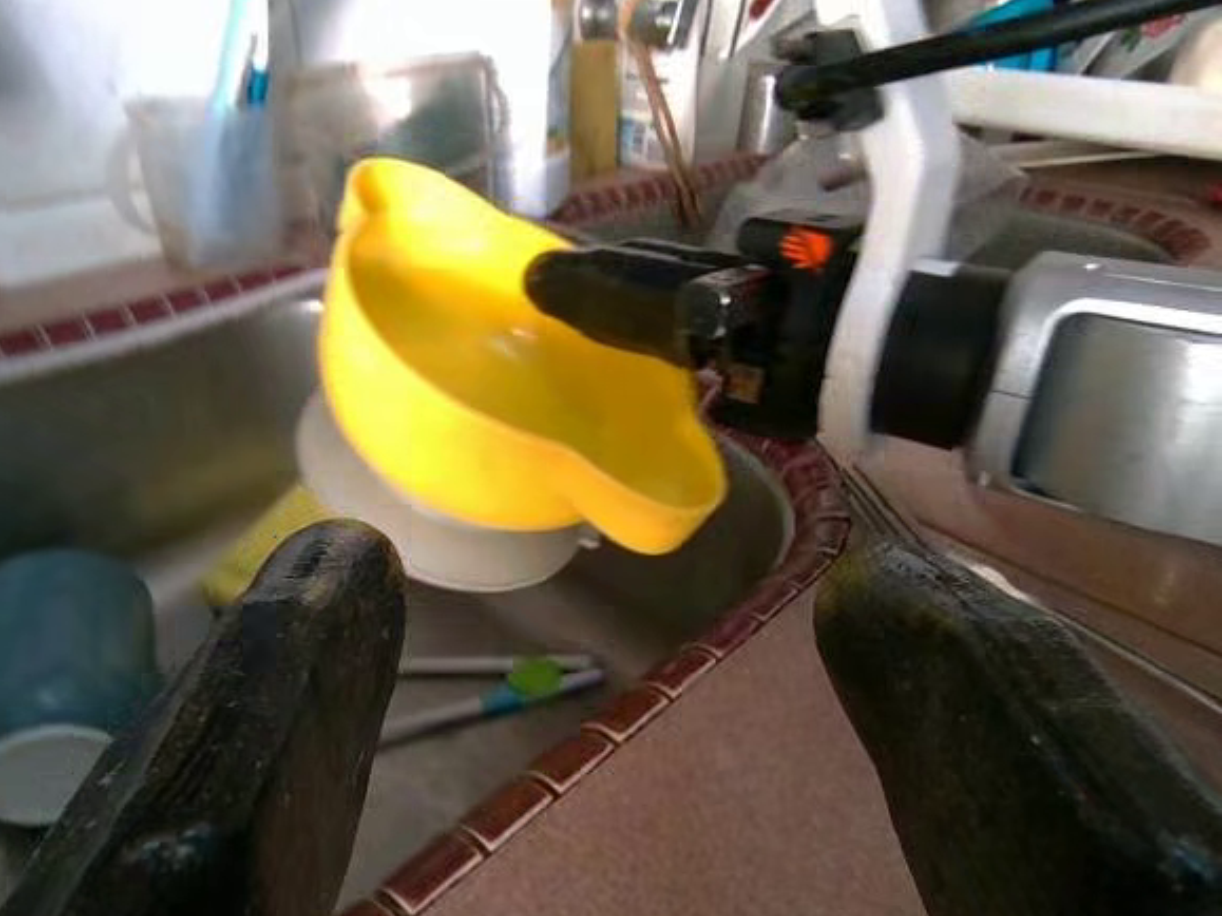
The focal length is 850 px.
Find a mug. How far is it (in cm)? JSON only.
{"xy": [51, 674], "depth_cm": 32.1}
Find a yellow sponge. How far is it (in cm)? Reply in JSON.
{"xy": [296, 509], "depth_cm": 46.5}
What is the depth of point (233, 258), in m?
0.440
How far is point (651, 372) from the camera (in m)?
0.264
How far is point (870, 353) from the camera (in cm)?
20.8
